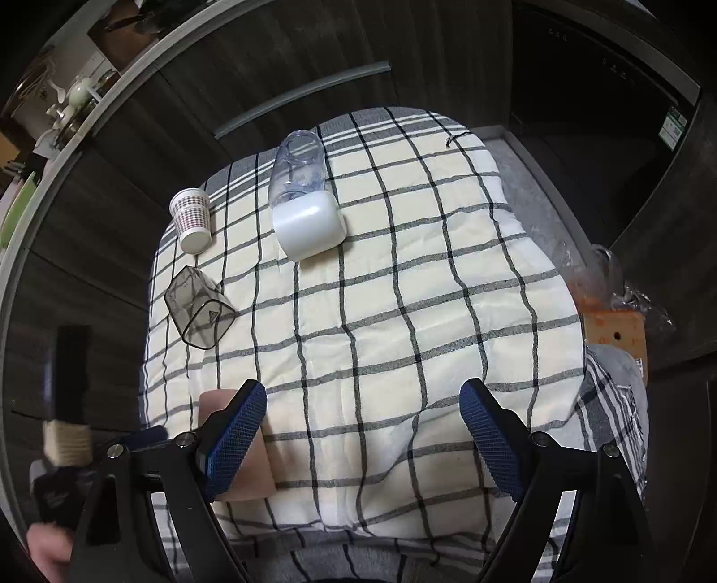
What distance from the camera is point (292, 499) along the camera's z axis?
229 mm

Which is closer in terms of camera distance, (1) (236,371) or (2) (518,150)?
(1) (236,371)

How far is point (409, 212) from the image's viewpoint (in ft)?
1.01

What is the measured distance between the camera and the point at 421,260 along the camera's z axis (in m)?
0.28

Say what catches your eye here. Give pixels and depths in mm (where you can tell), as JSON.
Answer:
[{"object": "smoky clear cup", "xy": [199, 311]}, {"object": "orange box", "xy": [616, 329]}, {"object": "clear bottle", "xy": [297, 163]}, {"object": "cloth", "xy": [403, 314], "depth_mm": 268}, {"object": "white cup", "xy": [309, 231], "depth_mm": 270}, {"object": "patterned paper cup", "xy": [192, 220], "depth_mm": 344}]

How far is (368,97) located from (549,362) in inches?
34.51

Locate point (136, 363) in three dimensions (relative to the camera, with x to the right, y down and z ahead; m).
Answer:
(-0.711, 0.175, 0.639)

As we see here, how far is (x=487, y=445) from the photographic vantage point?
0.08 meters

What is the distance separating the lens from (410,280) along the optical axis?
27.8cm

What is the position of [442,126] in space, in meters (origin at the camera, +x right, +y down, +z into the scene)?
(0.123, -0.280, 0.346)

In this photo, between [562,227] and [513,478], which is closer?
[513,478]

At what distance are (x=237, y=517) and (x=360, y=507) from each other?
0.16 m

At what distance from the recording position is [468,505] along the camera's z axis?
18.9 centimetres

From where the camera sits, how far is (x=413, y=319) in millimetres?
264

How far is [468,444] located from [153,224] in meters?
1.18

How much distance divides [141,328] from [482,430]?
3.234ft

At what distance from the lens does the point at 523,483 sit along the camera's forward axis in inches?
2.15

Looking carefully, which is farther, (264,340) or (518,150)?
(518,150)
